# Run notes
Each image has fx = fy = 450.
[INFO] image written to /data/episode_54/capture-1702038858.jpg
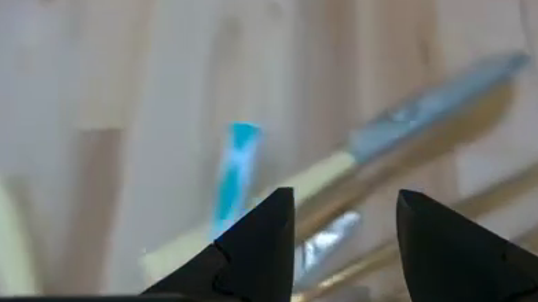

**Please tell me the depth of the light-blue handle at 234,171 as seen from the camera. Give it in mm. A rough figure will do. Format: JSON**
{"value_mm": 220}

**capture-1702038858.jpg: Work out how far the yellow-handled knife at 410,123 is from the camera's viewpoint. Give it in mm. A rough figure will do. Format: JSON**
{"value_mm": 217}

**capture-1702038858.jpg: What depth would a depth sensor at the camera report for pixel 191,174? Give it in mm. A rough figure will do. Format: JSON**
{"value_mm": 239}

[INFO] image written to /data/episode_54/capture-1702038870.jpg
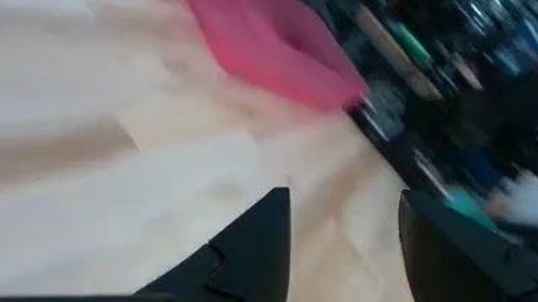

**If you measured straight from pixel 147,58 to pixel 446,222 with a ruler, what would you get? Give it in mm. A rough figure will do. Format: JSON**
{"value_mm": 363}

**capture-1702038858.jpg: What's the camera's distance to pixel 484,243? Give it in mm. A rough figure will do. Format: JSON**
{"value_mm": 73}

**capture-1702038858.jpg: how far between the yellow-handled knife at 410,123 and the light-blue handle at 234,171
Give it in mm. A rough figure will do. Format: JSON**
{"value_mm": 90}

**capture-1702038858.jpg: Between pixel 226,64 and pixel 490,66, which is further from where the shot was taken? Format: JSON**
{"value": "pixel 226,64"}

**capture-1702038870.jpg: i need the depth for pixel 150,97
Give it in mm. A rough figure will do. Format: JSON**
{"value_mm": 369}

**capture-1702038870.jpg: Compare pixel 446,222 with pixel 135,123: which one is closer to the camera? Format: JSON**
{"value": "pixel 446,222"}

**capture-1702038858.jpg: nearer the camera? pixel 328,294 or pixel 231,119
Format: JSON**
{"value": "pixel 328,294"}

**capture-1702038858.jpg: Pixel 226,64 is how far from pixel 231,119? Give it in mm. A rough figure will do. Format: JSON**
{"value_mm": 36}

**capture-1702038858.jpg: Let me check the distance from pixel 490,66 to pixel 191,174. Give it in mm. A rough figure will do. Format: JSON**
{"value_mm": 166}

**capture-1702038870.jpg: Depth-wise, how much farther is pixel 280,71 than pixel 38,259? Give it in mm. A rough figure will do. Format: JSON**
{"value_mm": 305}

